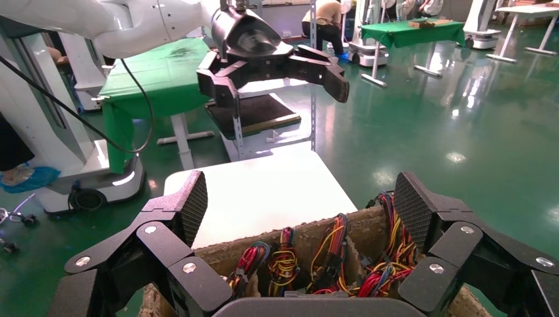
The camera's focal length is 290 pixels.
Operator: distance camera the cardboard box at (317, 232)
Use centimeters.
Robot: It's roughly 46.1 centimeters from the lens.
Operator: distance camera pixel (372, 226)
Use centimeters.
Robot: It's roughly 48.7 centimeters from the lens.
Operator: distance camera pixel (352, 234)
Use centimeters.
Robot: It's roughly 48.4 centimeters from the lens.
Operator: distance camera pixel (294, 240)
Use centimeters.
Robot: It's roughly 46.0 centimeters from the lens.
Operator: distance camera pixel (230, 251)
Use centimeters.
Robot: It's roughly 43.9 centimeters from the lens.
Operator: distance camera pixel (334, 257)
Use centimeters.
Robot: It's roughly 41.9 centimeters from the lens.
